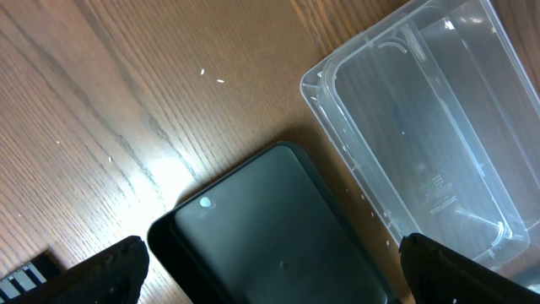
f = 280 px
* **L/R offset from the fingertips to the black tray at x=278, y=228 (mm; use signs: + is left):** -8
* **end effector to the tub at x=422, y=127 axial (mm):** 226
* **the black tray along-axis offset from the gripper tips (mm):** 183
* **left or right from the gripper to the tub:** right
